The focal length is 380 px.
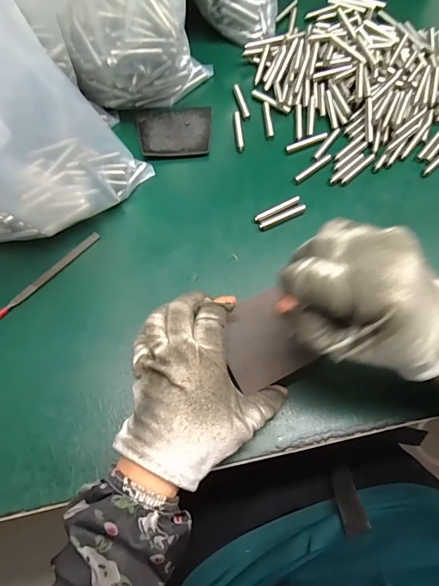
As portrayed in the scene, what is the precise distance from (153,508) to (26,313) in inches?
7.85

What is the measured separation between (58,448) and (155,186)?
25.0cm

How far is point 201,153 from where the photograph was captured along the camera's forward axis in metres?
0.40

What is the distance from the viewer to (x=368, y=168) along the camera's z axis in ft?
1.27

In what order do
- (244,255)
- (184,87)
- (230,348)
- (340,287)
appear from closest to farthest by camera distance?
(340,287), (230,348), (244,255), (184,87)

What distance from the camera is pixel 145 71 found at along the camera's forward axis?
0.37 metres

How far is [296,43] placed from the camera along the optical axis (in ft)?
1.42

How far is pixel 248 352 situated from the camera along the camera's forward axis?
28.5 centimetres

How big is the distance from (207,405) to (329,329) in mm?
94

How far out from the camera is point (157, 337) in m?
0.28

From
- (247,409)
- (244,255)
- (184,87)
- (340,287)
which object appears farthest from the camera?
(184,87)

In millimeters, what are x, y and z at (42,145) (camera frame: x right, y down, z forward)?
(-158, -132, 354)

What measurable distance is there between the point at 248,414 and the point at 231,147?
27.6cm

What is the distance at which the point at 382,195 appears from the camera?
379 mm

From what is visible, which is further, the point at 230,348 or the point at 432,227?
the point at 432,227

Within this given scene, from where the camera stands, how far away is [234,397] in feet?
0.84

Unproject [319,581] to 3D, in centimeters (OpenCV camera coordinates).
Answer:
(7.7, 22.0, 27.8)

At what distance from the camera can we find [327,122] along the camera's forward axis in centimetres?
41.3

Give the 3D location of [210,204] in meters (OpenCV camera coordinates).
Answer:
(-0.008, -0.086, 0.375)

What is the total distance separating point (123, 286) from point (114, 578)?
21.2 cm

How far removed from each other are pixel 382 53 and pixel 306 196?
0.21 m

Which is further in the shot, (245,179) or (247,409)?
(245,179)
